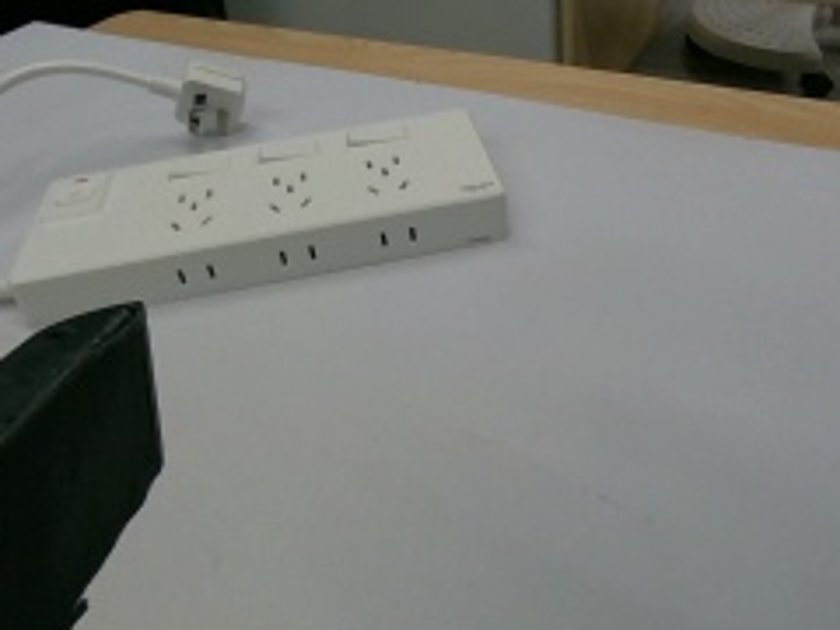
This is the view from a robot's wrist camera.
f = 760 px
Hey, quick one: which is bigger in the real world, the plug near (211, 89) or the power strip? The power strip.
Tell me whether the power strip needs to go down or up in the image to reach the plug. Up.
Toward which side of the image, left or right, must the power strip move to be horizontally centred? Right.
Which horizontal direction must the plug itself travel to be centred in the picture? Right.
